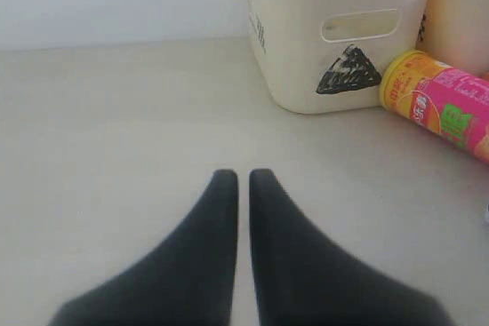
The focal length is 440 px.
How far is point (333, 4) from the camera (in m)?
0.415
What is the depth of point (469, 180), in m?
0.393
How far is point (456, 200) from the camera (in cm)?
37.5
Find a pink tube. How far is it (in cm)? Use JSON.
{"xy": [465, 115], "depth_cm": 39.6}
